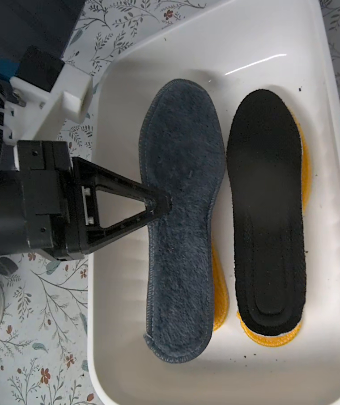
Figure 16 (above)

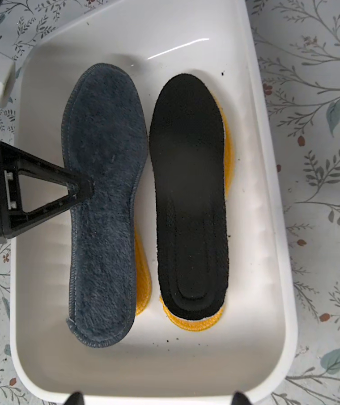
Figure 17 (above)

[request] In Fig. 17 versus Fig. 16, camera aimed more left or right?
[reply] Right.
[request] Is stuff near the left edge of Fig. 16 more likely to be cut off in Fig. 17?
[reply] Yes.
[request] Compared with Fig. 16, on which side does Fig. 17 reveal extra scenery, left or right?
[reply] Right.
